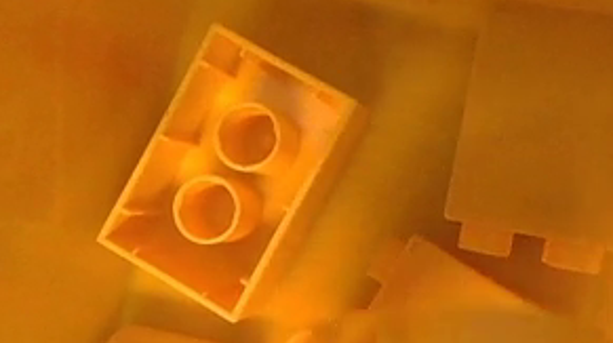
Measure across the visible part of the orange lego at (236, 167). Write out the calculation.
Real span ≈ 4.7 cm
Edge pixels: (174, 285), (291, 66)
Apparent span = √((291 - 174)² + (285 - 66)²) = 248 px
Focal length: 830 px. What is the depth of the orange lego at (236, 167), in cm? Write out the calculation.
Distance from the camera = focal length × real span / apparent span = 830 × 4.7 / 248 = 15.7 cm
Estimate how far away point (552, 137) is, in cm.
13.9
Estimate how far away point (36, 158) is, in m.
0.138
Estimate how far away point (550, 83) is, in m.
0.139
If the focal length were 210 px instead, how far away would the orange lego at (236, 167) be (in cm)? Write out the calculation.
Distance from the camera = focal length × real span / apparent span = 210 × 4.7 / 248 = 4.0 cm
